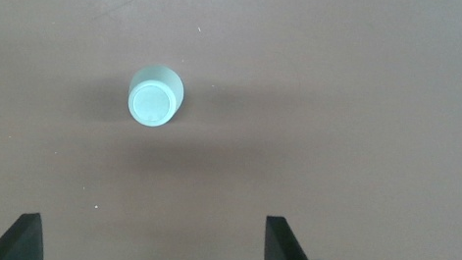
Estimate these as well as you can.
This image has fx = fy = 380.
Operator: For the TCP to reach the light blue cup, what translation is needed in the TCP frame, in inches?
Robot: 1 in to the left, 1 in up and 11 in forward
